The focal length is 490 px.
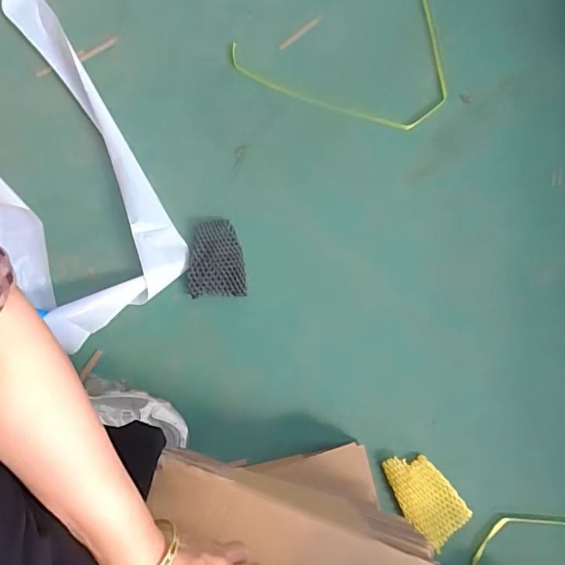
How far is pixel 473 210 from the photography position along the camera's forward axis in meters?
0.70

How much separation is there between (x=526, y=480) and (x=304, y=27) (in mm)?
782

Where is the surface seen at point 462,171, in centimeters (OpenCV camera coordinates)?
(26.1, -16.1, 70.5)

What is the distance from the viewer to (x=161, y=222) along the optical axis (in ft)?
2.39

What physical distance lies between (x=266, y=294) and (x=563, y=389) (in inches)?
18.59

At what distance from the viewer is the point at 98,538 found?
307 millimetres

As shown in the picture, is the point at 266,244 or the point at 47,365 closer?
the point at 47,365

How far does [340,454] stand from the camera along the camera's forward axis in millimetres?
641

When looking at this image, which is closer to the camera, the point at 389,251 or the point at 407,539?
the point at 407,539

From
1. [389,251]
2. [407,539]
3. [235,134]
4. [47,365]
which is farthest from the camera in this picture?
[235,134]

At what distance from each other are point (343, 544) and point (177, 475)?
18.6 cm

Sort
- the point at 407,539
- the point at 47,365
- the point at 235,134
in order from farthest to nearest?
the point at 235,134 → the point at 407,539 → the point at 47,365

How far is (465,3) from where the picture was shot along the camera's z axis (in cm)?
85.7

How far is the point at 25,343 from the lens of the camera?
268mm

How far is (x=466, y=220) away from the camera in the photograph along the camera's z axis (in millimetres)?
694

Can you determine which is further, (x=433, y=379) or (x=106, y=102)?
(x=106, y=102)

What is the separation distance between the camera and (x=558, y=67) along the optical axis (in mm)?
867

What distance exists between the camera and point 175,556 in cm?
34.0

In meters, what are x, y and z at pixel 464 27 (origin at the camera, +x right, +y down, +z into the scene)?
(0.314, -0.440, 0.839)

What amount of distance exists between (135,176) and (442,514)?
0.65m

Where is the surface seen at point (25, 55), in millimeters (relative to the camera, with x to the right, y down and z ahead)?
(-420, -370, 794)

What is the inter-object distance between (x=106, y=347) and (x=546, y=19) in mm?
967

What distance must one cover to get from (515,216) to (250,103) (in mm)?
457
